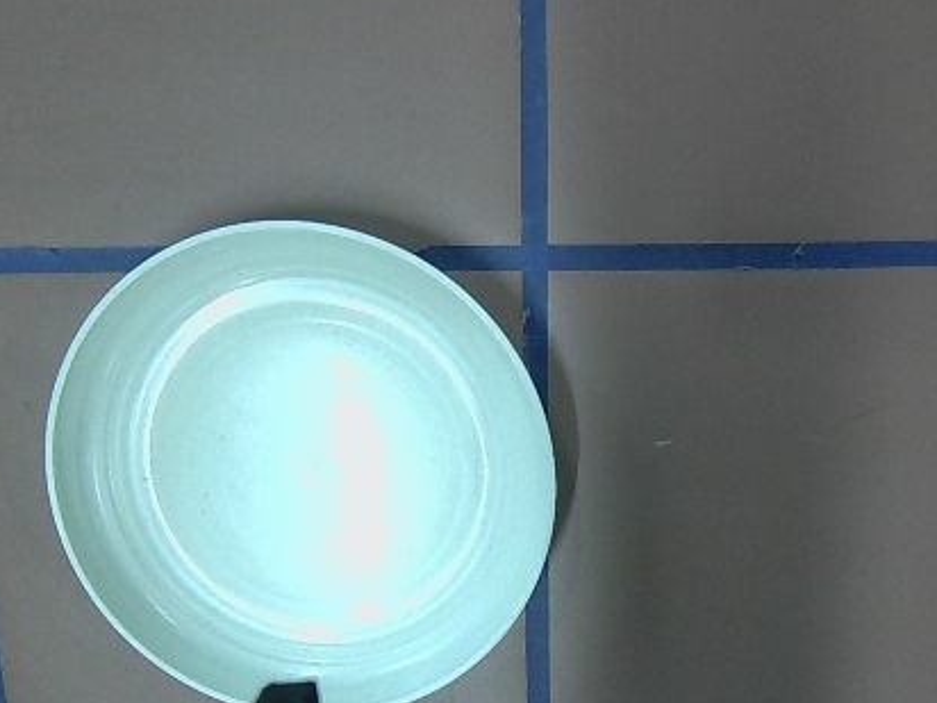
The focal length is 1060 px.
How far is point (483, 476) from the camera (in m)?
0.418
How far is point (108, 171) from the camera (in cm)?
40.5
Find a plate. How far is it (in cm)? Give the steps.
Position in the image: (299, 447)
Edge pixels: (46, 435), (554, 497)
Size in the image = sqrt((554 - 46)^2 + (497 - 435)^2) = 512 px
Physical size ≈ 19.7 cm
Distance = focal length * physical size / size in the image = 1060 * 19.7 / 512 = 40.8 cm
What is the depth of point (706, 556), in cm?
43.3
